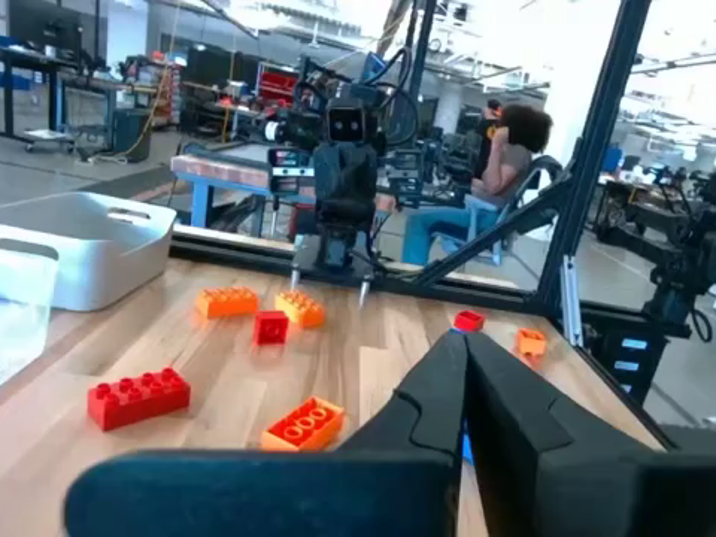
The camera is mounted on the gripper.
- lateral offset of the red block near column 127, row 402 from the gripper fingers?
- Roughly 9 inches left.
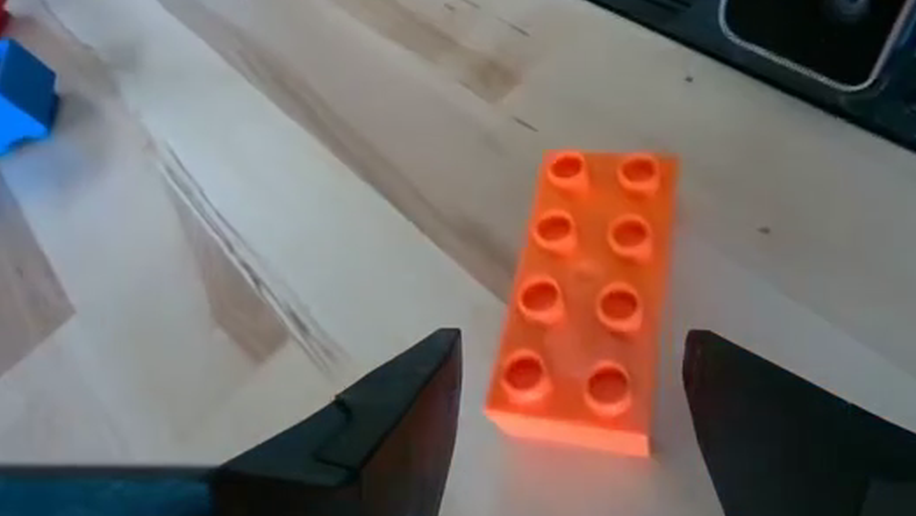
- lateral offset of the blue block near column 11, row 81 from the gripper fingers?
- Roughly 8 inches left.
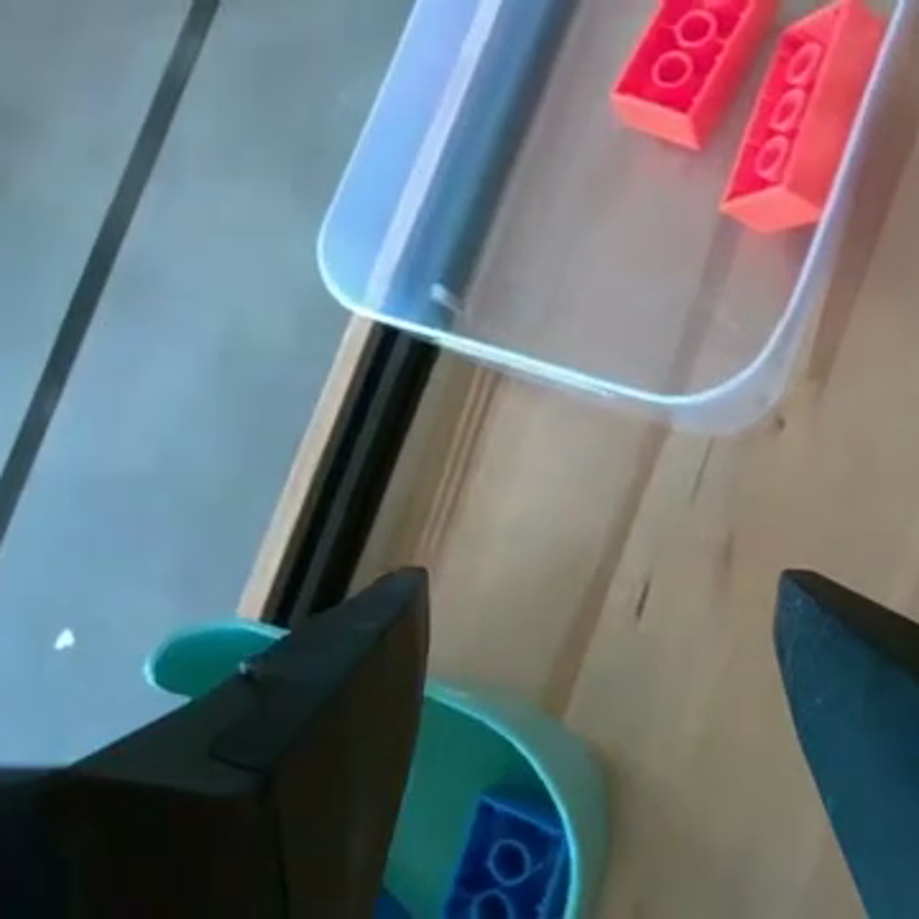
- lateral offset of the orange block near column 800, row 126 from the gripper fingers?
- Roughly 3 inches right.
